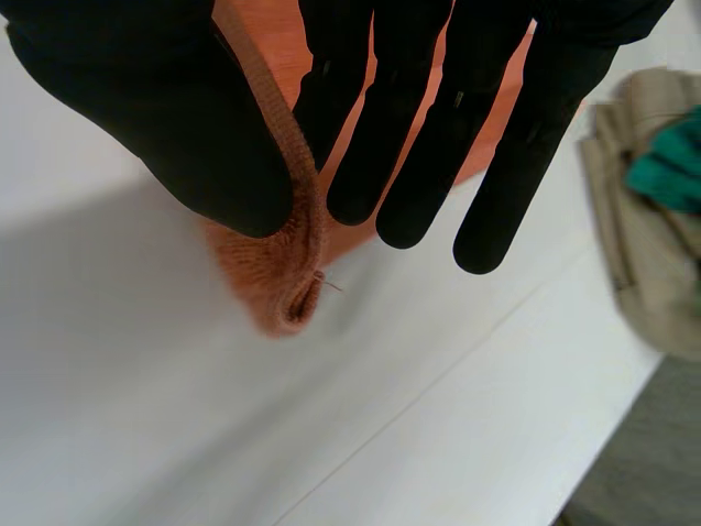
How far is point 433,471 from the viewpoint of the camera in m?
0.243

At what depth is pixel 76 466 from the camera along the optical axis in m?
0.167

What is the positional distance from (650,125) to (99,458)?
400mm

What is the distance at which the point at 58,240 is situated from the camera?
173mm

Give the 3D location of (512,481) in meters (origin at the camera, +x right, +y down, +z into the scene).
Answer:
(0.100, 0.136, 0.269)

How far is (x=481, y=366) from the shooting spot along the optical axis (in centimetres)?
27.0

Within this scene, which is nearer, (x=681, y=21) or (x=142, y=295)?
(x=142, y=295)

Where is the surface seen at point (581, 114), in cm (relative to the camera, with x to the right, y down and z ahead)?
(19.6, -12.6, 36.5)

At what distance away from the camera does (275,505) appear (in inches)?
7.91

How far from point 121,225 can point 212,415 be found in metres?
0.093

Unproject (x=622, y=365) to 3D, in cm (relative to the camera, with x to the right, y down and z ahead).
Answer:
(21.4, 8.1, 34.1)

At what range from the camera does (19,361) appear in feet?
0.533

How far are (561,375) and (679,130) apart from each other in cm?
18.0

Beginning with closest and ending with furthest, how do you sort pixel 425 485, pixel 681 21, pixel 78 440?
1. pixel 78 440
2. pixel 425 485
3. pixel 681 21

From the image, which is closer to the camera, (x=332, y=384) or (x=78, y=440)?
(x=78, y=440)

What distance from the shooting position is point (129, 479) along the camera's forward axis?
0.574 ft

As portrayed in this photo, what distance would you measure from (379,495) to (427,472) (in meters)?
0.032

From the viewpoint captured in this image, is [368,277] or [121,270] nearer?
[121,270]

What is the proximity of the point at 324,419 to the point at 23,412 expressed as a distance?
0.411 ft

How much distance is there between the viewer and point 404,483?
0.767ft

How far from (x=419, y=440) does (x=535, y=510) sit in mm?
104

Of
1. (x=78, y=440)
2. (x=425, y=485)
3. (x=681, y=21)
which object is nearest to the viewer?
(x=78, y=440)

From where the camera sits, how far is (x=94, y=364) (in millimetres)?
174
